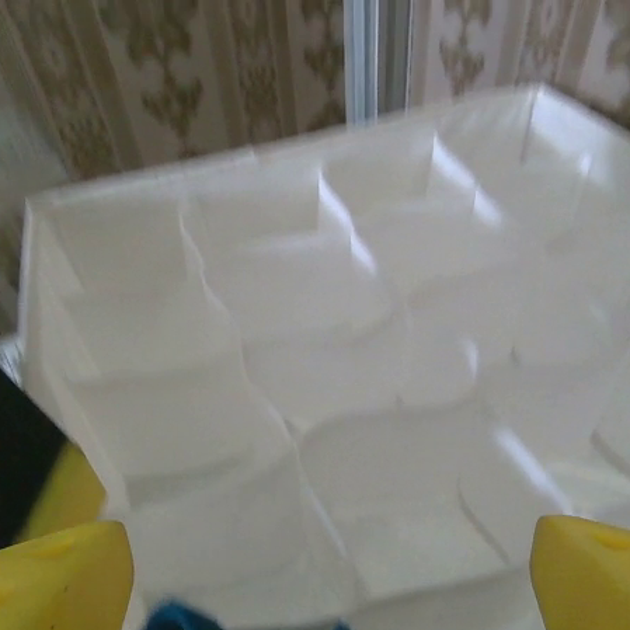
Input: In this image, is the white partitioned box near (336, 357) less than 7 cm from the tips of the fingers? Reply YES or NO.
Output: NO
